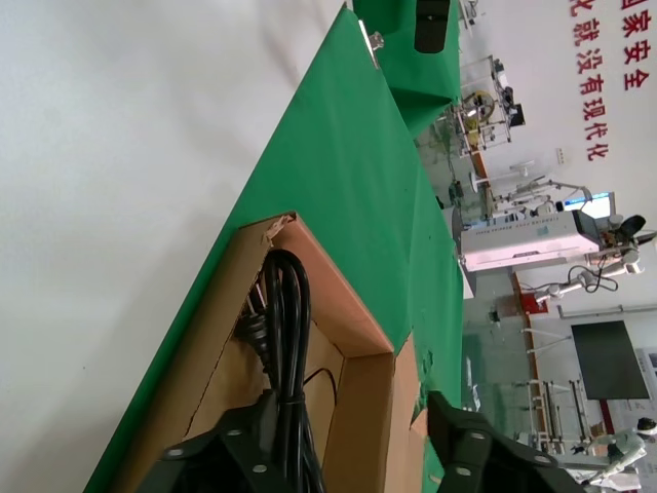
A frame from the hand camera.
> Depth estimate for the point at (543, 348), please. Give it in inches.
around 245.5 in
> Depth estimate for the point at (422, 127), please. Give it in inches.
around 56.2 in
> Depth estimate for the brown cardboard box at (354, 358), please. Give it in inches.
around 14.9 in
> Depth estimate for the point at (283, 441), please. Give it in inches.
around 9.6 in
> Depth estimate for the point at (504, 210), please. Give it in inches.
around 237.4 in
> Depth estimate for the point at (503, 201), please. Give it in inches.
around 234.7 in
